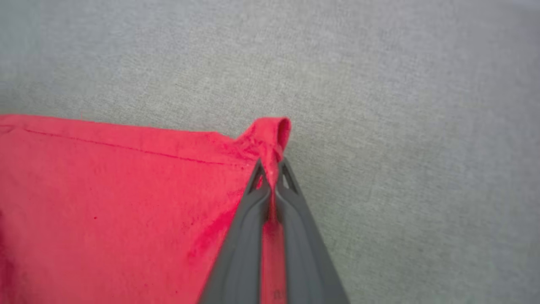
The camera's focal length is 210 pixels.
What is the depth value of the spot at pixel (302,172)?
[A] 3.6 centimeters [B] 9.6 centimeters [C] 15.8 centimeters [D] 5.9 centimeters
C

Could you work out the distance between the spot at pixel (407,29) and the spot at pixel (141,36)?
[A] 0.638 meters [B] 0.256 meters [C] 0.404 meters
B

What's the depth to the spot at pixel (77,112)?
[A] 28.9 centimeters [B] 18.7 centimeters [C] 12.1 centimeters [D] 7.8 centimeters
B

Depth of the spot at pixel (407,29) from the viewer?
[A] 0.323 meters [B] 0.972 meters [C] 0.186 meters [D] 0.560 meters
C

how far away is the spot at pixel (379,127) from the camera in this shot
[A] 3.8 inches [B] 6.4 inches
B

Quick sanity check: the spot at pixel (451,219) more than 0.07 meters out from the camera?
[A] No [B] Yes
B

